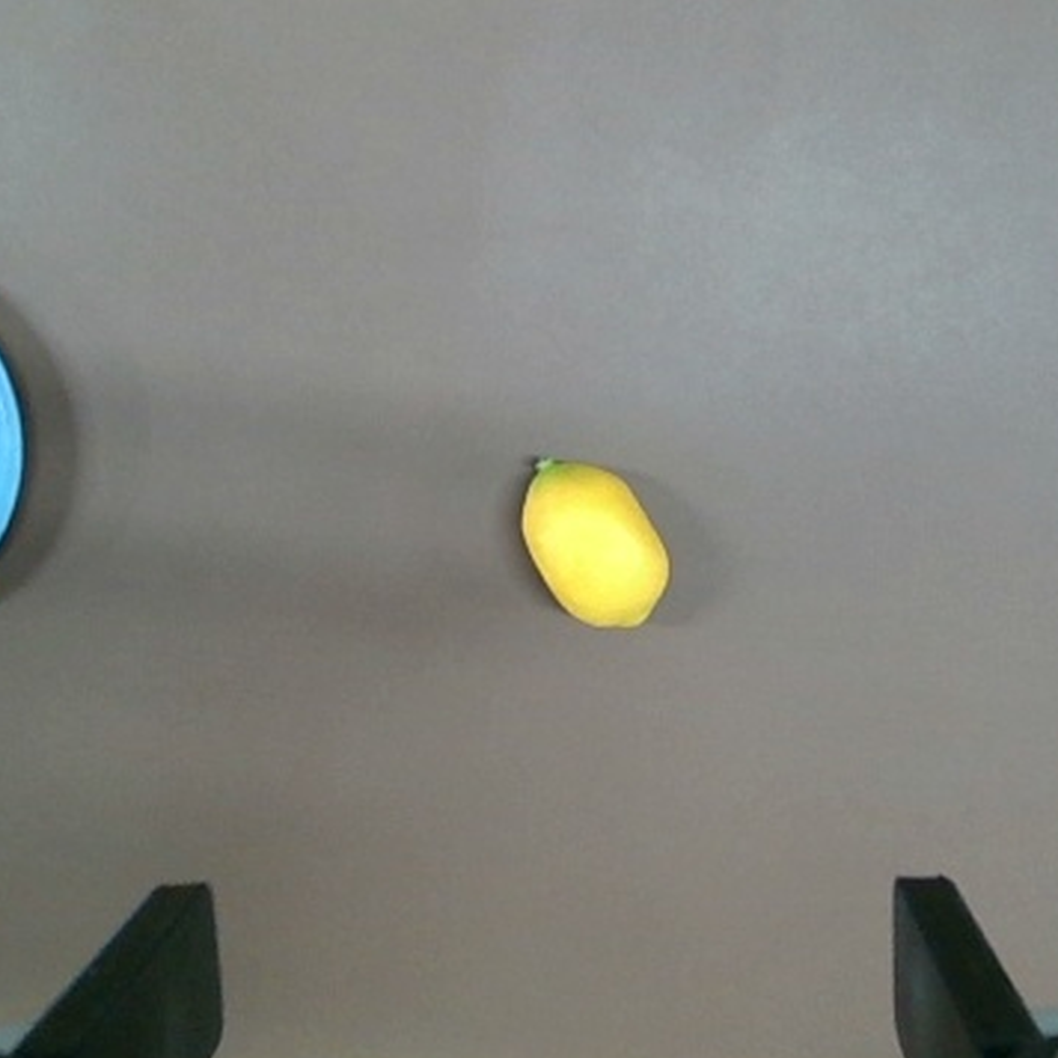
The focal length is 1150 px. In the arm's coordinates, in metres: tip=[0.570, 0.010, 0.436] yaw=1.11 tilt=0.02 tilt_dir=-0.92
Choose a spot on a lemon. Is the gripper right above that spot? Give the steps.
Lemon: at (598, 548)
Where the gripper would land: (609, 498)
Gap right in the image ≈ -0.005 m
Gap up in the image ≈ -0.021 m
Image right, in the arm's axes = (cos(yaw), sin(yaw)) = (cos(1.11), sin(1.11)) = (0.445, 0.896)
Image up, in the arm's axes = (-sin(yaw), cos(yaw)) = (-0.896, 0.445)
Move = gap right × image right + gap up × image up = -0.005 × (0.445, 0.896) + (-0.021) × (-0.896, 0.445) = (0.017, -0.014) m
New position = tip + move = (0.570, 0.010) + (0.017, -0.014) = (0.587, -0.004) m
Length of the move = √(0.017² + (-0.014)²) = 0.022 m
Lined up (within 0.02 m)? 0.022 ≥ 0.02, so no
